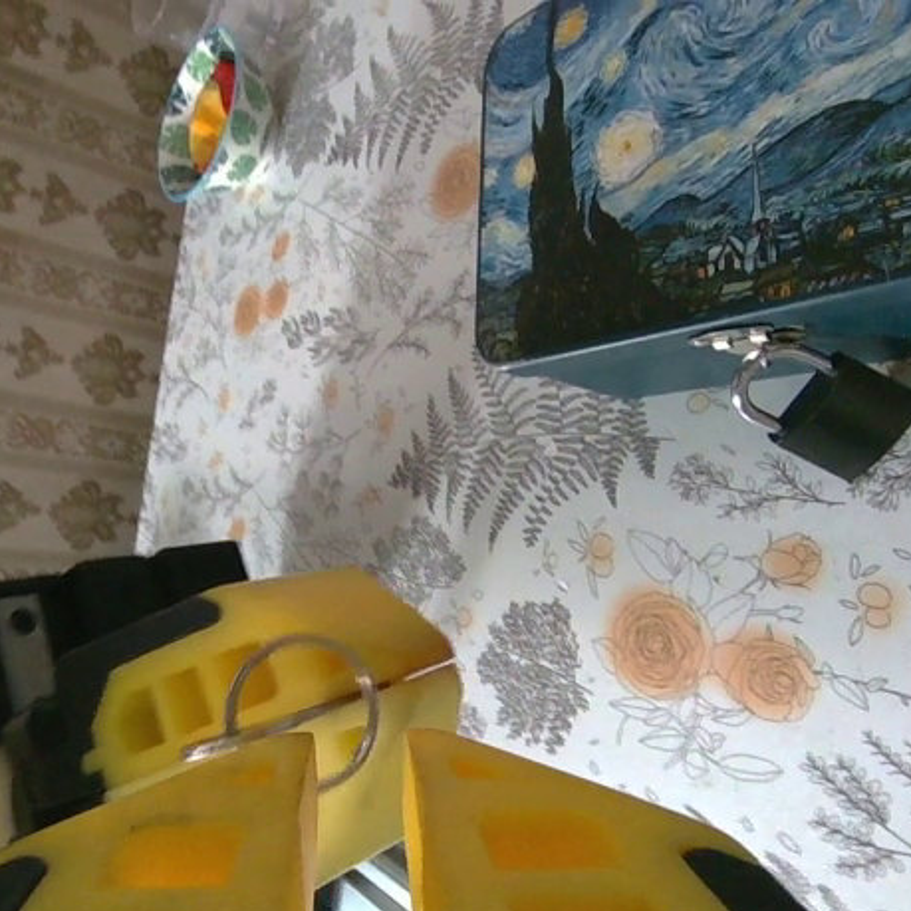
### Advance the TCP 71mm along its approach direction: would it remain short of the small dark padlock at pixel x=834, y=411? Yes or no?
yes

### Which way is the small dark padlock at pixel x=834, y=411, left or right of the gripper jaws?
right

